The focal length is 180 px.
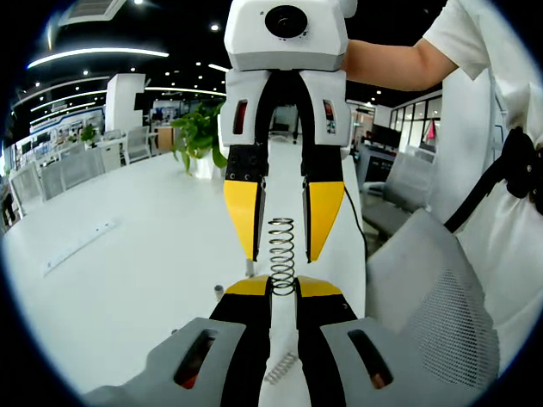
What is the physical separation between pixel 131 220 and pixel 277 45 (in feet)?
1.63

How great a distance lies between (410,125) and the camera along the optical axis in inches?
145.89

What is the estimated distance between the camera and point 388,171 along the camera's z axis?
88.09 inches

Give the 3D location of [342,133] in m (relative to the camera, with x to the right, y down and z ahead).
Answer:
(0.042, -0.041, 0.096)

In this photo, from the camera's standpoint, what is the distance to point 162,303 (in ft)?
0.68

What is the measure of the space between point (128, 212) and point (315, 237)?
1.731ft

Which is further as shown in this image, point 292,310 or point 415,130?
point 415,130

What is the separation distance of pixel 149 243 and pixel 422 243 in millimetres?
513

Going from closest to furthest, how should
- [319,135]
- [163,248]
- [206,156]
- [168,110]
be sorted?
[319,135] → [163,248] → [206,156] → [168,110]

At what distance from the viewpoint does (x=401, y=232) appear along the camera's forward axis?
0.891 ft

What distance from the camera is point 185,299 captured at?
0.23 m

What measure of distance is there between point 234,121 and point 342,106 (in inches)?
2.71

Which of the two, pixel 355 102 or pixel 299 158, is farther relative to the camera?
pixel 355 102

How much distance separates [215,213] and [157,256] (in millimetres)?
198

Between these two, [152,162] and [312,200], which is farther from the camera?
[152,162]

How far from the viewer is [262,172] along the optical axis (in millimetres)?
106

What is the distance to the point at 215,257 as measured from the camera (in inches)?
12.57

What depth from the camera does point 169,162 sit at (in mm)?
875

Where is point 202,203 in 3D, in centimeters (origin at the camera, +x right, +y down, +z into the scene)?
(-19.7, 0.1, 49.8)

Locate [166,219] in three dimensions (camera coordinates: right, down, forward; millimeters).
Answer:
(-264, 42, 404)

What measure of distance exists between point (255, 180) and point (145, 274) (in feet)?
0.96

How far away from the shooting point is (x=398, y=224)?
1.07 metres

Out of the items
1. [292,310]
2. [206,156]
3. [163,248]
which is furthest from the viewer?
[206,156]
